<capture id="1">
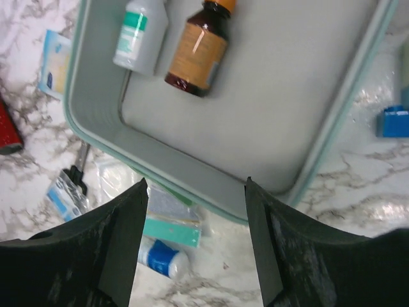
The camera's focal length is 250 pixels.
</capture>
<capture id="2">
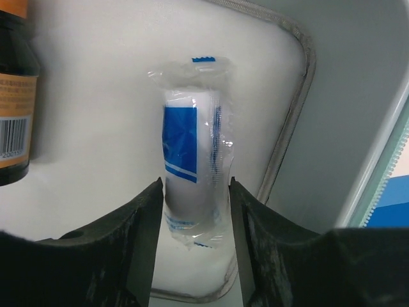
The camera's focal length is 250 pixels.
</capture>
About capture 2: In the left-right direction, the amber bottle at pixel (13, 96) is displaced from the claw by 8.6cm left.
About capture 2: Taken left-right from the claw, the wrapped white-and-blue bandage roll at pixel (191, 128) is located 0.1cm left.
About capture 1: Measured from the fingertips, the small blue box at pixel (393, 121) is 15.3cm away.
